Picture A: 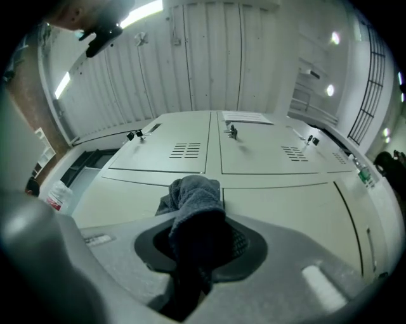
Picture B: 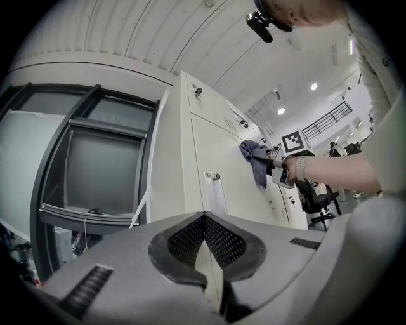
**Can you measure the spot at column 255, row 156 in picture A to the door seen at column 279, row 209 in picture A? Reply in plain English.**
In the real scene, the spot at column 255, row 156 in picture A and the door seen at column 279, row 209 in picture A are separated by 12.2 centimetres, point to point.

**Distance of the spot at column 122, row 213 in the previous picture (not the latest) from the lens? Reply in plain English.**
The spot at column 122, row 213 in the previous picture (not the latest) sits 11.7 centimetres from the camera.

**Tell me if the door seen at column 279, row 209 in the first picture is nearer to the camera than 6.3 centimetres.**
No.

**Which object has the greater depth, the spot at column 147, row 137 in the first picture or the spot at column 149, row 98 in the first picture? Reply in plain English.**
Ranking the spot at column 147, row 137 in the first picture and the spot at column 149, row 98 in the first picture by depth, the farther comes out as the spot at column 149, row 98 in the first picture.

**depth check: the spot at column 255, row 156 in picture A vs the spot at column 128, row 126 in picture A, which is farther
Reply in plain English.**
Comparing how far the spot at column 255, row 156 in picture A and the spot at column 128, row 126 in picture A are from the camera, the farther is the spot at column 128, row 126 in picture A.

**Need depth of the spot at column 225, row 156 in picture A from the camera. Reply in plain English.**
Measured from the camera, the spot at column 225, row 156 in picture A is 20.6 centimetres away.

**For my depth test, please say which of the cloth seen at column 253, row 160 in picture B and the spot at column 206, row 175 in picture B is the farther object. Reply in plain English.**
Of the cloth seen at column 253, row 160 in picture B and the spot at column 206, row 175 in picture B, the camera is farther from the cloth seen at column 253, row 160 in picture B.

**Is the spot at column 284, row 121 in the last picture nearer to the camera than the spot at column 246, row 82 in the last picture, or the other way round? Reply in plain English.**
Between the spot at column 246, row 82 in the last picture and the spot at column 284, row 121 in the last picture, the lens is nearest to the spot at column 246, row 82 in the last picture.

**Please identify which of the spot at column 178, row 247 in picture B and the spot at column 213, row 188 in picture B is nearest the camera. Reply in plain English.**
Of the spot at column 178, row 247 in picture B and the spot at column 213, row 188 in picture B, the camera is closer to the spot at column 178, row 247 in picture B.

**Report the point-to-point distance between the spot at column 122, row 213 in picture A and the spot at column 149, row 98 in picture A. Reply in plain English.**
The actual distance between the spot at column 122, row 213 in picture A and the spot at column 149, row 98 in picture A is close to 186.4 centimetres.

